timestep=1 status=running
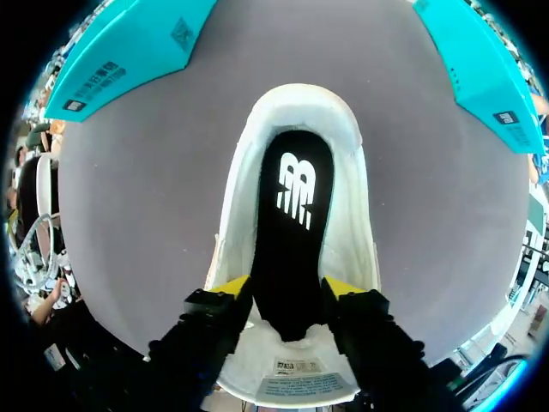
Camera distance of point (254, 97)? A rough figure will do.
17 cm

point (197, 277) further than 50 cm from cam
no

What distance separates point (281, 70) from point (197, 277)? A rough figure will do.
27 cm

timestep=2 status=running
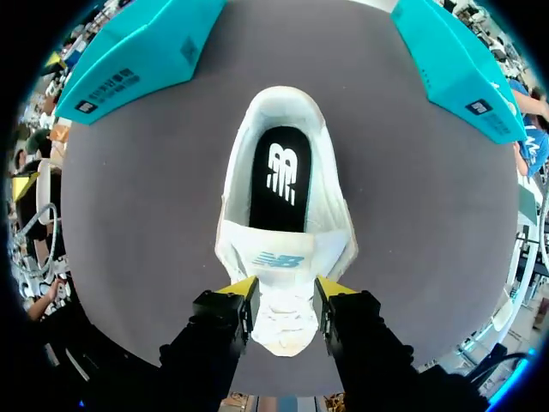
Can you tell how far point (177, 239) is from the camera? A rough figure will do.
22 cm

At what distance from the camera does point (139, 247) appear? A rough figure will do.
22 cm

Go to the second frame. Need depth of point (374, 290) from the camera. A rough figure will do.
23 cm

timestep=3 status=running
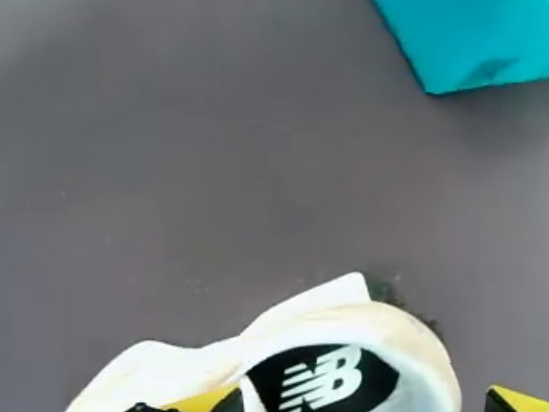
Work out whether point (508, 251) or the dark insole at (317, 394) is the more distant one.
point (508, 251)

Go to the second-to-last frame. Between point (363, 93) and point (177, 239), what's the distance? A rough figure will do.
34 cm

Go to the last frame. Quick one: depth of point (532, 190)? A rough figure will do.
23 cm

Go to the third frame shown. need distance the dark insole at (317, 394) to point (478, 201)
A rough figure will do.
19 cm

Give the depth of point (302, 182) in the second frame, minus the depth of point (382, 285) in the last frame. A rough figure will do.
-4 cm

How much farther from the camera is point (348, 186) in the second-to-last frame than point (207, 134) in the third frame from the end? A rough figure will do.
4 cm

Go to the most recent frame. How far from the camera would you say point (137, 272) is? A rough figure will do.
22 cm

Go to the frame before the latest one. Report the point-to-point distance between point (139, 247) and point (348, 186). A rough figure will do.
33 cm

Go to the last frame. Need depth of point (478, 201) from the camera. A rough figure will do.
23 cm

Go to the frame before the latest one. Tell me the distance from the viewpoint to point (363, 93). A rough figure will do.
21 cm

